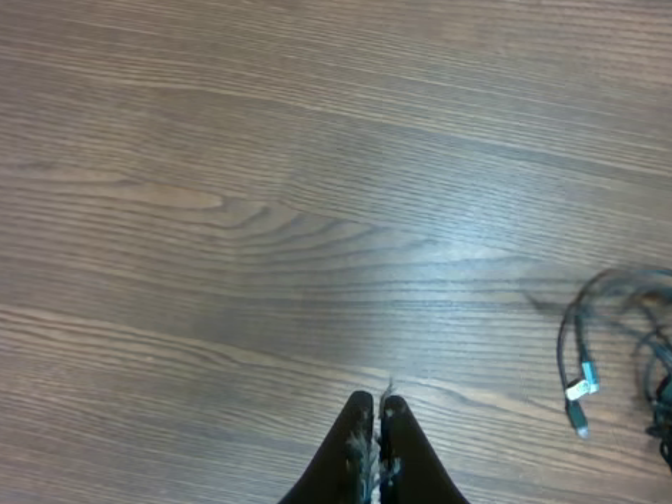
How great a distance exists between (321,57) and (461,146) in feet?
0.473

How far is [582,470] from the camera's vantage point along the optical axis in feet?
1.251

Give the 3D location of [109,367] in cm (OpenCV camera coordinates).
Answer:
(-19.0, 9.8, 41.1)

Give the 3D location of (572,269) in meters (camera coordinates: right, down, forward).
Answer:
(0.207, 0.015, 0.386)

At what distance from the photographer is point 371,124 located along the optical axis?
40.2cm

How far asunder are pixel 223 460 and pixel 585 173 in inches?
15.74

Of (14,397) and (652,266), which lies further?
(14,397)

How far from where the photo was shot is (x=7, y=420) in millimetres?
415

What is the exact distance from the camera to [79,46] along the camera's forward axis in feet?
1.382

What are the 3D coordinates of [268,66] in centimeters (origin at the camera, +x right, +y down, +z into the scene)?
(-5.7, -16.1, 41.0)

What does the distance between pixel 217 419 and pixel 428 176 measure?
0.901 feet

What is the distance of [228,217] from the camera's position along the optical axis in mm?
408

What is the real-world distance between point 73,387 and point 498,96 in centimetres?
44.2

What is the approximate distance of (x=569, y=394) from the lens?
383 mm

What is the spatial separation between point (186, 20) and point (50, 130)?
149 millimetres

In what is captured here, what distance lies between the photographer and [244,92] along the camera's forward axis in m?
0.410

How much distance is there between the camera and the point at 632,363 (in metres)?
0.381

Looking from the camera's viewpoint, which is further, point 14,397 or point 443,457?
point 14,397

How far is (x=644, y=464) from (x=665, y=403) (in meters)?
0.057

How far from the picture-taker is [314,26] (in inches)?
16.07
